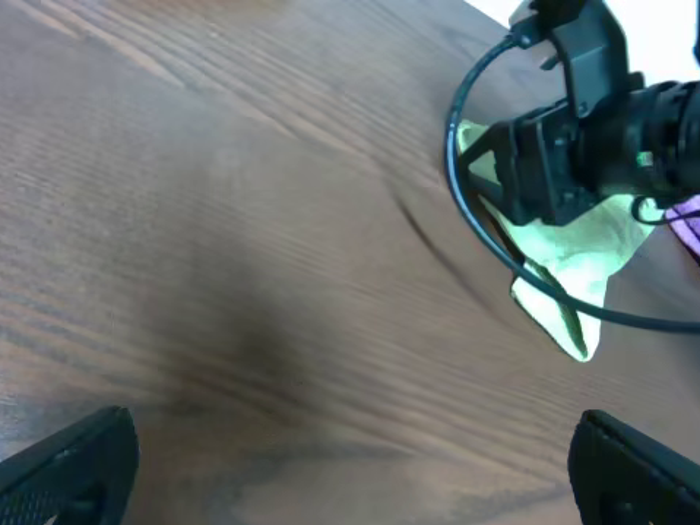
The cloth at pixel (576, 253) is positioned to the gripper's right.
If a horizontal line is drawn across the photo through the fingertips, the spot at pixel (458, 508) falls below it.
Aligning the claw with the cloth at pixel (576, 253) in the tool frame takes 7.3 in right and 3.5 in down.
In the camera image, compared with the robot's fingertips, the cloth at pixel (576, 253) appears higher.
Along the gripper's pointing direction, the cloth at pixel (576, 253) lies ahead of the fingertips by 11.0 in.
